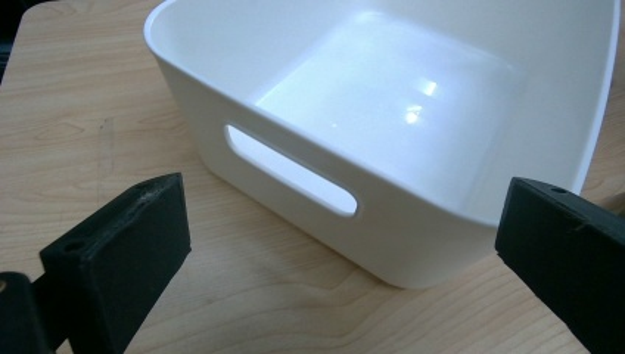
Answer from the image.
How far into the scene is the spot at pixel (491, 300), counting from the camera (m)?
Looks like 0.181 m.
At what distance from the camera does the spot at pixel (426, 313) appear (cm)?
It's 17.6 cm away.
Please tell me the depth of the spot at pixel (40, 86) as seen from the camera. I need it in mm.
The depth is 262 mm.
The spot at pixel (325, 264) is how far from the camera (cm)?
The depth is 18.8 cm.
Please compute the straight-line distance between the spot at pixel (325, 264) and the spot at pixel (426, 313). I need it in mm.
It's about 62 mm.
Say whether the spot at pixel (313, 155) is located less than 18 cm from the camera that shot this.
yes
